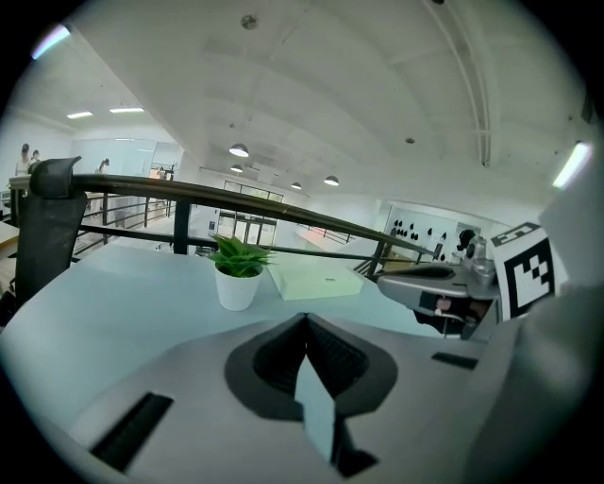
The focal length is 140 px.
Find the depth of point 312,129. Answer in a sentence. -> The distance between the camera and point 312,129 comes out to 11 ft.
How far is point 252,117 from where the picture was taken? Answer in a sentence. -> From the viewpoint of this photo, point 252,117 is 11 ft away.
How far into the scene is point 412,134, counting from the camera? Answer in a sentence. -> In this image, the depth of point 412,134 is roughly 8 ft.
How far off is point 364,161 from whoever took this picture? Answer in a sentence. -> The z-distance from the camera to point 364,161 is 14 ft.
